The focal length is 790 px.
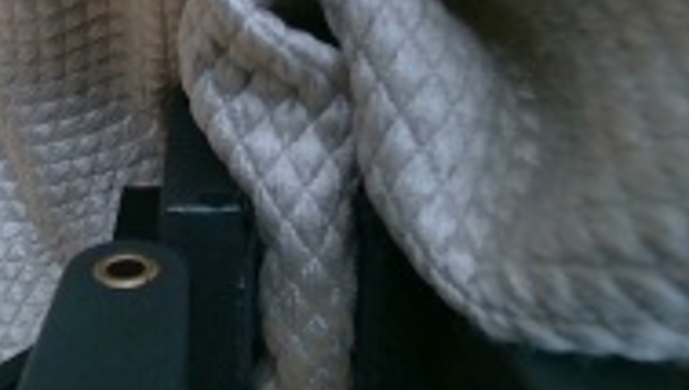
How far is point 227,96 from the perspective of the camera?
80 mm

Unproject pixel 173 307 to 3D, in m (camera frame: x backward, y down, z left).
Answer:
(-0.067, 0.010, 0.015)

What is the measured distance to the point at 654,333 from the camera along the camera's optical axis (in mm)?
66

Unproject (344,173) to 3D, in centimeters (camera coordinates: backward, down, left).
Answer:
(-8.0, -0.2, 0.0)

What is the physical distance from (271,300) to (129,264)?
17mm

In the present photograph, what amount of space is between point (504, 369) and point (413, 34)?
0.097 feet

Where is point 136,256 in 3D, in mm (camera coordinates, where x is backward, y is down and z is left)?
(-72, 6, 19)

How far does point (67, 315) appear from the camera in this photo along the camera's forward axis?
2.52 inches

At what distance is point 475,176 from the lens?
0.073 meters

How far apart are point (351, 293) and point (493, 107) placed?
0.076ft

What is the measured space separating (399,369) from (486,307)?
0.015m

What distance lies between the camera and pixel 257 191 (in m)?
0.079

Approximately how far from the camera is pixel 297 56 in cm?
7.6

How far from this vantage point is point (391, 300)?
0.262 ft

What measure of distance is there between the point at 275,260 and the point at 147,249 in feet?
0.046

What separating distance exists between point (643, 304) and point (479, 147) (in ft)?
0.060

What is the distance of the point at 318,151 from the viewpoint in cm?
7.9

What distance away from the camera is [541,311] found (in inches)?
2.69
